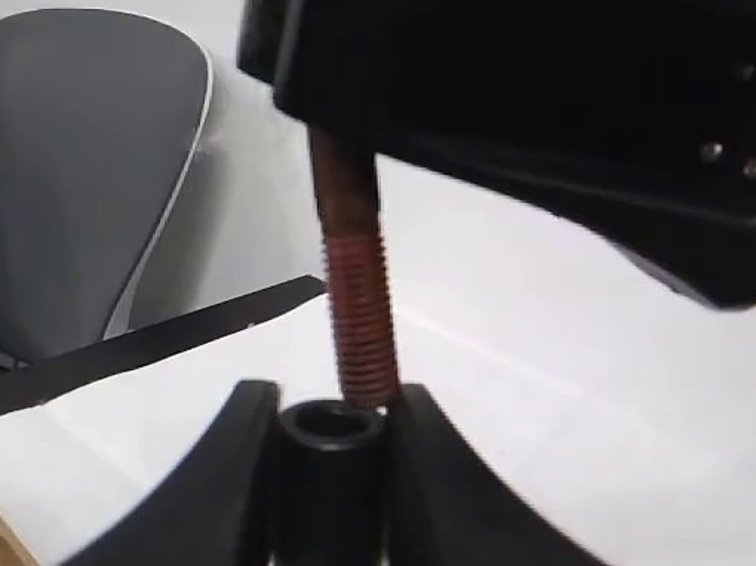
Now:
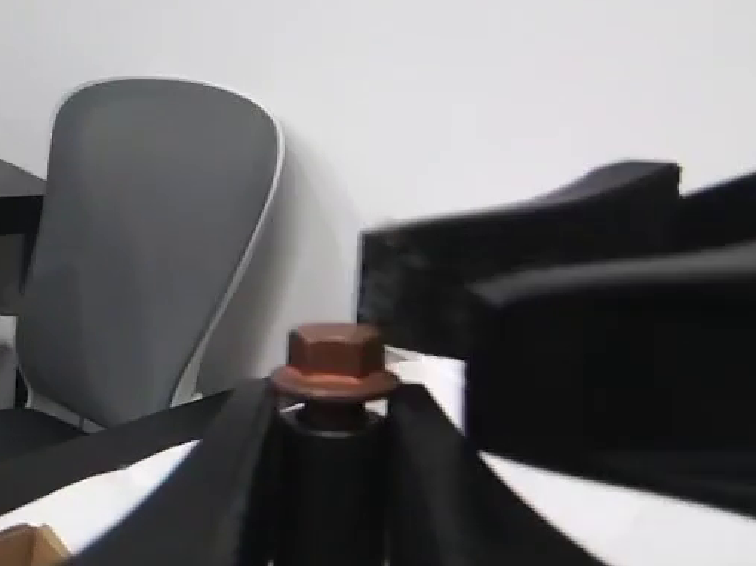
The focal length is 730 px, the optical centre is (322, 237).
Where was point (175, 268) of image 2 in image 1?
[103, 205]
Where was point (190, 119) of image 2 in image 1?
[114, 48]
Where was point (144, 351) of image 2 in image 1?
[74, 291]
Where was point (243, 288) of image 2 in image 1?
[177, 225]
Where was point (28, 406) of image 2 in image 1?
out of view
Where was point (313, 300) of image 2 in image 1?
[247, 235]
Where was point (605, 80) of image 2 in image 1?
hidden
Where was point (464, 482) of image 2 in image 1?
on the gripper
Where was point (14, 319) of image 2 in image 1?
out of view
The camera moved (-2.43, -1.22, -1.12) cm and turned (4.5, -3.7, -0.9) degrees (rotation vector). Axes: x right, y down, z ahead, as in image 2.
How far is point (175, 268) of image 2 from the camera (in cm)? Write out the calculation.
Same point in image 1: (103, 205)
Lens distortion: small
With the camera's turn undone = (103, 205) rotated by (-4.5, 3.7, 0.9) degrees = (154, 259)
Parallax in x = 154 - 175 = -21 px
Pixels from centre = 154 - 322 = -168 px
Depth = (focal length * move right - pixels from centre * move ahead) / parallax = (730 * (-2.43) - (-168) * (-1.12)) / (-21) = (-1773.9 - 188.16) / (-21) = -1962.06 / (-21) = 93.4 cm
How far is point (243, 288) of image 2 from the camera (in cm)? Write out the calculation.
Same point in image 1: (177, 225)
Lens distortion: small
With the camera's turn undone = (177, 225) rotated by (-4.5, 3.7, 0.9) degrees = (225, 280)
Parallax in x = 225 - 243 = -18 px
Pixels from centre = 225 - 322 = -97 px
Depth = (focal length * move right - pixels from centre * move ahead) / parallax = (730 * (-2.43) - (-97) * (-1.12)) / (-18) = (-1773.9 - 108.64) / (-18) = -1882.54 / (-18) = 104.6 cm
